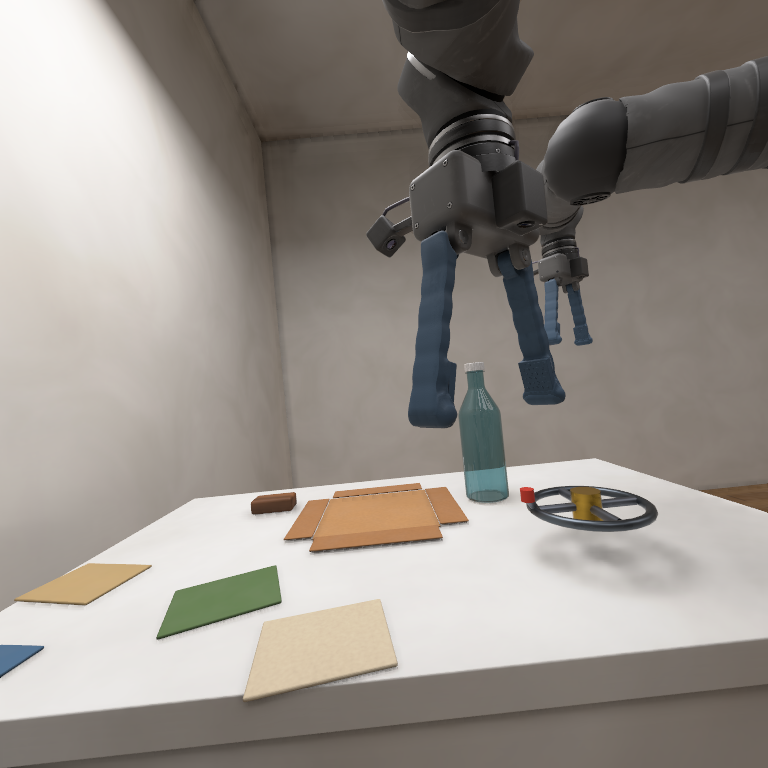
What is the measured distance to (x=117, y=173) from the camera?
3.488 feet

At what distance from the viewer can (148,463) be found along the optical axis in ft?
3.529

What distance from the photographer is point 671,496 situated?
24.98 inches

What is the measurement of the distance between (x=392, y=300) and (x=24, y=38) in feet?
6.875

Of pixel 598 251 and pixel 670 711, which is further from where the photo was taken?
pixel 598 251

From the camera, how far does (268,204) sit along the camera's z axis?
269.6 centimetres

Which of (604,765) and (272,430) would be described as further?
(272,430)

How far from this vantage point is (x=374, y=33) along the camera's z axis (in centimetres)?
196.8

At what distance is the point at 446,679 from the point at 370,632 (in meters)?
0.084

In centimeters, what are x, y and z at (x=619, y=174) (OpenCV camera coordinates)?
(25.2, -22.4, 37.5)

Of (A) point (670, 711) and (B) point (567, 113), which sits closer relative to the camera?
(A) point (670, 711)

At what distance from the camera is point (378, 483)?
919 millimetres

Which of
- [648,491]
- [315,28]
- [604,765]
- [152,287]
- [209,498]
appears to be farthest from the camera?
[315,28]

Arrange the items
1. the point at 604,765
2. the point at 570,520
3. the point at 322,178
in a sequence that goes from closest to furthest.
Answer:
the point at 604,765 < the point at 570,520 < the point at 322,178

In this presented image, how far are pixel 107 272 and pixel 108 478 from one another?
0.567 m

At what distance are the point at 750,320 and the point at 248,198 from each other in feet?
12.523

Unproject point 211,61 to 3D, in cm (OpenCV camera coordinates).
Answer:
(-92.5, -173.0, 187.9)

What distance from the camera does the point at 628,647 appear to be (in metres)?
0.303

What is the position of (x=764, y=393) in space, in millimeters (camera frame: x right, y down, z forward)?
(2943, 73, 2711)

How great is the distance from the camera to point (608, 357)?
8.867ft

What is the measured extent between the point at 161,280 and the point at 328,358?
149.8cm

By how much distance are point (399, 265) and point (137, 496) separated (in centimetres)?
225.0

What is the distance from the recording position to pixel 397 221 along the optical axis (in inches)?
106.48
